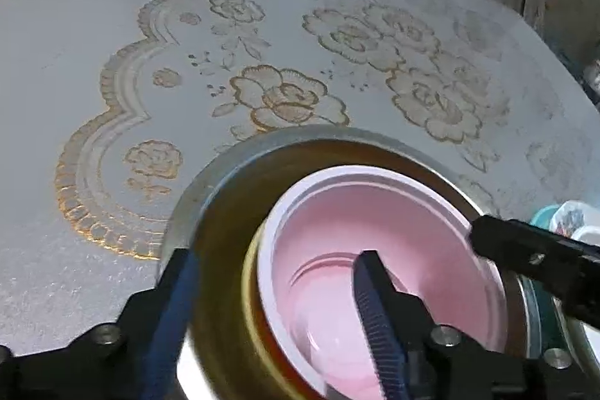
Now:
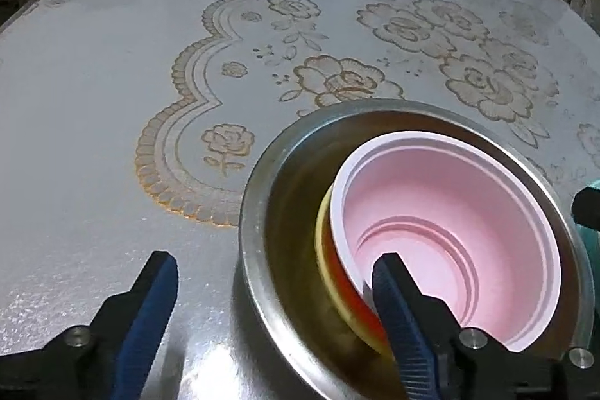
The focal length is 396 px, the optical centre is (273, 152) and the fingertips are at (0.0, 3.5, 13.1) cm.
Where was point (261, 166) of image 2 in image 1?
[191, 194]
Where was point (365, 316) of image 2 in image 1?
[286, 367]
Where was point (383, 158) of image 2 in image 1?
[324, 194]
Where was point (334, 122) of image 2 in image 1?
[275, 150]
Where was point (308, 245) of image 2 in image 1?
[234, 286]
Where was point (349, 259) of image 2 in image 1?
[273, 304]
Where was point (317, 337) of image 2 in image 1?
[233, 392]
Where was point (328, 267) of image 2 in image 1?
[253, 312]
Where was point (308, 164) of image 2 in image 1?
[241, 193]
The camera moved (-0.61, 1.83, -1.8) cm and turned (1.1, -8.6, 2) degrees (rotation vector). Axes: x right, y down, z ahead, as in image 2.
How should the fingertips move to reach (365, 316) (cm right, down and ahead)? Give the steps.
In image 1: (286, 367)
Lens distortion: too large to triangulate
Depth ≈ 12.3 cm
Right of the camera ≈ 3.1 cm
Down from the camera ≈ 5.5 cm
From the fingertips = (right, down, depth) − fingertips = (3.1, 5.5, 12.3) − (0.0, 3.5, 13.1) = (3.1, 2.0, -0.8) cm
Between the fingers? maybe
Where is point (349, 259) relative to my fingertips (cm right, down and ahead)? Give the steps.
In image 1: (273, 304)
Lens distortion: too large to triangulate
Depth ≈ 13.5 cm
Right of the camera ≈ 2.7 cm
Down from the camera ≈ 3.8 cm
From the fingertips = (right, down, depth) − fingertips = (2.7, 3.8, 13.5) − (0.0, 3.5, 13.1) = (2.7, 0.3, 0.4) cm
Between the fingers? maybe
